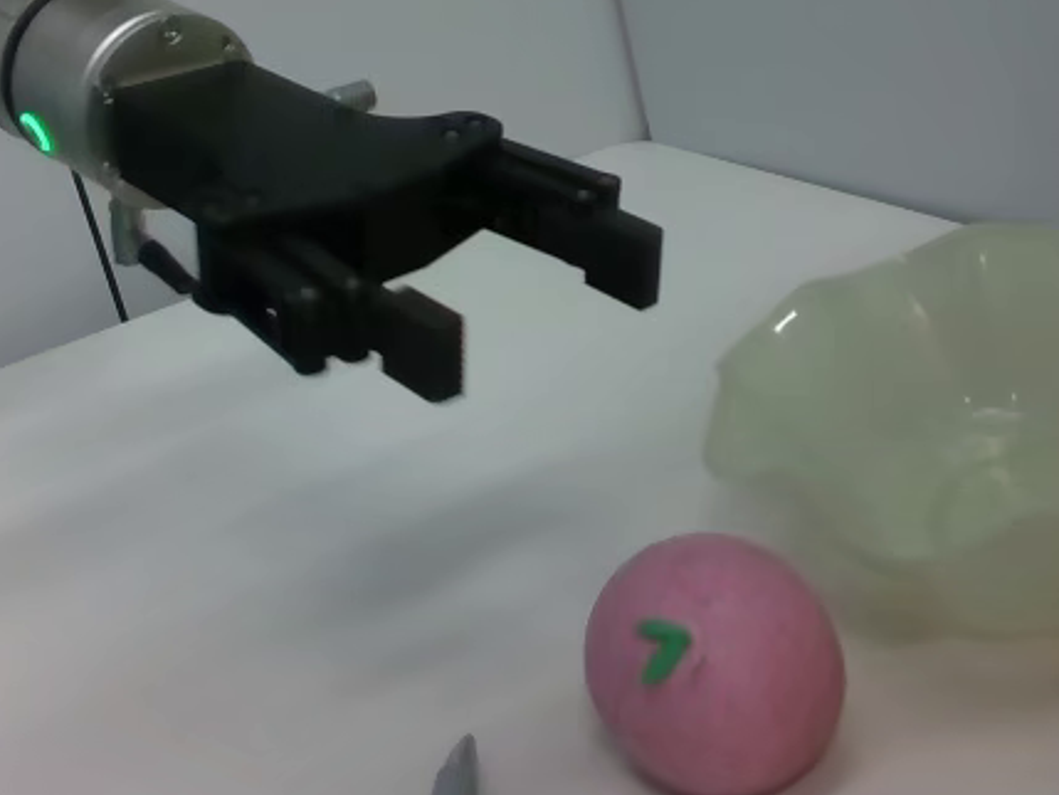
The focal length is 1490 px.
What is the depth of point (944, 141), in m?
0.72
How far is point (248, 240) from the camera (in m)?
0.34
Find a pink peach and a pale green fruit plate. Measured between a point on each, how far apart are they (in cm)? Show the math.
Pink peach: pixel (719, 660), depth ≈ 37.5 cm
Pale green fruit plate: pixel (963, 383), depth ≈ 53.2 cm
Gap in the image plane ≈ 12.7 cm
Depth gap = 53.2 − 37.5 = 15.7 cm
Straight-line distance = √(gap in the image plane² + depth gap²) = √(12.7² + 15.7²) = 20.2 cm
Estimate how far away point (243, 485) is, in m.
0.63
